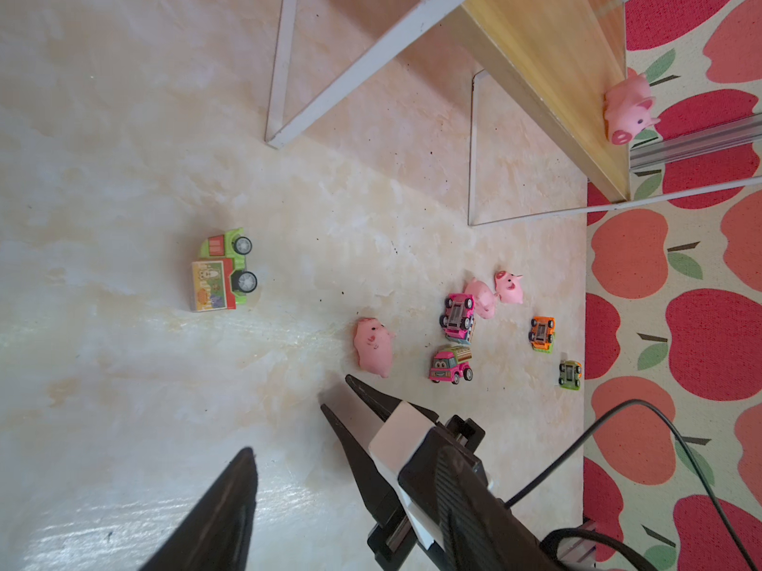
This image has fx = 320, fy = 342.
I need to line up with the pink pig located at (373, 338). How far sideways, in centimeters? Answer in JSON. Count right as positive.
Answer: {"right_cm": 2.1}
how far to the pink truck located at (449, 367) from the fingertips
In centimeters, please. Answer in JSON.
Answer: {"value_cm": 27.1}
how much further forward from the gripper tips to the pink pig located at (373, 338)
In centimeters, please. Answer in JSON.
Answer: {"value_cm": 17.3}
